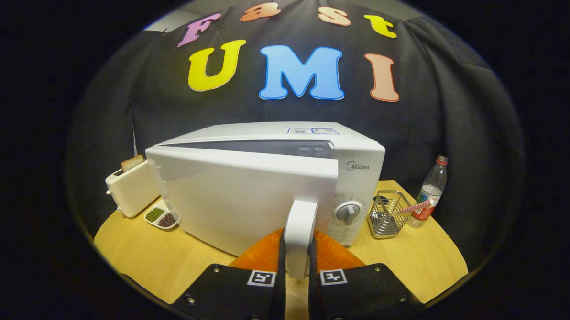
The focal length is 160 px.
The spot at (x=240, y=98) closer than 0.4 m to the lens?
no

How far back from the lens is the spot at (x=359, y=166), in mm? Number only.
172

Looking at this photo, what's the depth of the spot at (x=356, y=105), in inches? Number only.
22.1

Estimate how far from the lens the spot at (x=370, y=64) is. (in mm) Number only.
487

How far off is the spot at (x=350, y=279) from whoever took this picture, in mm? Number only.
54

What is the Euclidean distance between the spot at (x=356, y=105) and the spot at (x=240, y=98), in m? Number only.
0.479

